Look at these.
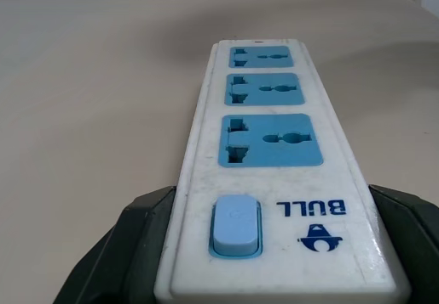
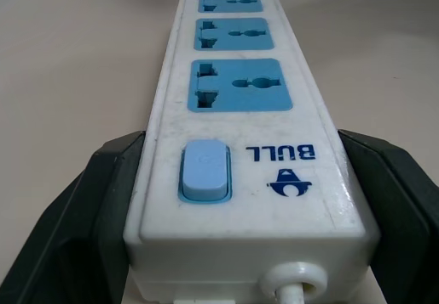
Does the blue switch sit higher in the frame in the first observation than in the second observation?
no
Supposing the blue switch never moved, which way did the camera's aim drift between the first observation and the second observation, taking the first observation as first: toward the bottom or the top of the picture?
the bottom
